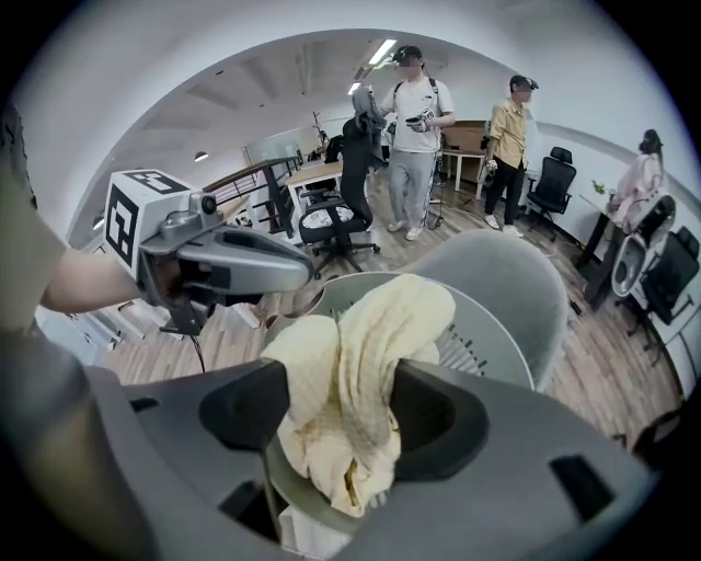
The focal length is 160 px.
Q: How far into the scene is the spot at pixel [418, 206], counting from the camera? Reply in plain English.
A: The estimated depth of the spot at pixel [418, 206] from the camera is 145.2 centimetres.
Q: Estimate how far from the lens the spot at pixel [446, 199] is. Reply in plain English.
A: The camera sees the spot at pixel [446, 199] at a depth of 225.5 centimetres.
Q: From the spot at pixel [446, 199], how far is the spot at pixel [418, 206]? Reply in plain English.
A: A straight line from the spot at pixel [446, 199] to the spot at pixel [418, 206] would be 134.9 centimetres long.
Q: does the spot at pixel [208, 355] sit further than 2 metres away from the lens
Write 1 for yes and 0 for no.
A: 0
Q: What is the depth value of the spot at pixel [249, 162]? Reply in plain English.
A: In this image, the depth of the spot at pixel [249, 162] is roughly 561.4 centimetres.
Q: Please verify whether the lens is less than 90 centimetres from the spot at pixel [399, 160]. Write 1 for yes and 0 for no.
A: 0
